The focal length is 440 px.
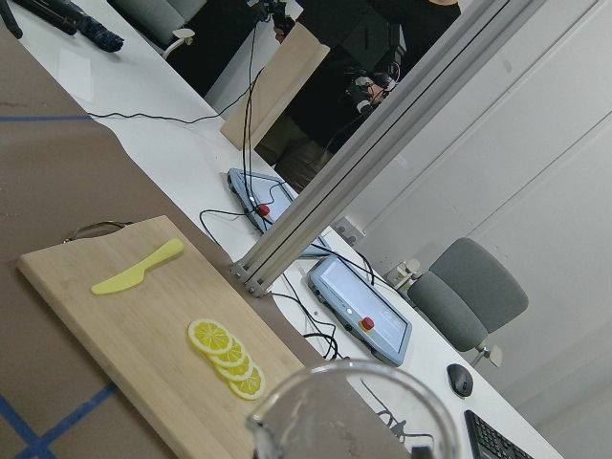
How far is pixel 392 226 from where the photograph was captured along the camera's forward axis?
2592mm

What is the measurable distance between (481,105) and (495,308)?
3.373 ft

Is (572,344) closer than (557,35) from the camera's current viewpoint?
No

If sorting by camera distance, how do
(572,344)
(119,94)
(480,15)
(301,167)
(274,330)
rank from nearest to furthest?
(480,15) < (274,330) < (119,94) < (301,167) < (572,344)

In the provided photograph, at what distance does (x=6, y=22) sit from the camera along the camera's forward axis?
3.120 ft

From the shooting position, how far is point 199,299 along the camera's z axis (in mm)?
600

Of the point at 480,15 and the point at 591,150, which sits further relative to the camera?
the point at 591,150

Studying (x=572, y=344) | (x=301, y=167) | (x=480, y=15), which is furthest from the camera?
(x=572, y=344)

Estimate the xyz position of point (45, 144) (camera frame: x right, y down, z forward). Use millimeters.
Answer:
(-381, -121, 642)

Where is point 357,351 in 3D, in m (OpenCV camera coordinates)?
(0.112, 0.277, 0.993)

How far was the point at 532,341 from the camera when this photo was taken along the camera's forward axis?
8.192ft

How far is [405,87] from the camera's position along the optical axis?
555mm

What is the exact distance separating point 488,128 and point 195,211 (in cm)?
184.3

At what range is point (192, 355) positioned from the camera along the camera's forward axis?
1.731ft

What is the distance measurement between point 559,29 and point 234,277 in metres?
2.164

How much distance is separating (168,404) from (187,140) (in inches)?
33.49

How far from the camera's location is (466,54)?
0.526 m

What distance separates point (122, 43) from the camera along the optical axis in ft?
4.090

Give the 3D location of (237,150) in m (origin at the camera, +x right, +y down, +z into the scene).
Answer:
(-0.211, -0.236, 1.344)

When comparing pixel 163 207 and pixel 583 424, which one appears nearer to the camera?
pixel 163 207

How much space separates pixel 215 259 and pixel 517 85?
6.766 ft

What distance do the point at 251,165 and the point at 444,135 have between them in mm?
1461

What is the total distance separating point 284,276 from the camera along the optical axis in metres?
1.008
